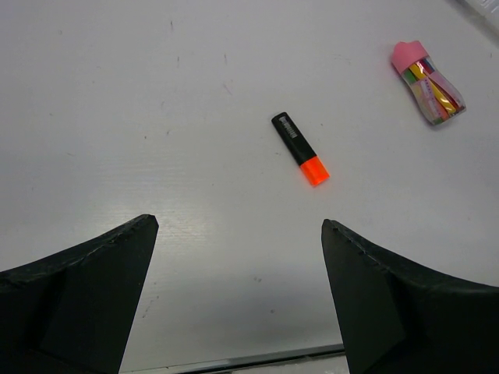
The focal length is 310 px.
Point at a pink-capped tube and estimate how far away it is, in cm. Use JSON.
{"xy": [429, 81], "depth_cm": 41.5}
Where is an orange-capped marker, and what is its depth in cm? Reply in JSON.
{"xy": [300, 148], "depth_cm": 39.0}
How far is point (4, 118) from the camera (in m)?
0.35
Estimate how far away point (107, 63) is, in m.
0.39
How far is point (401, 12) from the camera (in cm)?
48.2
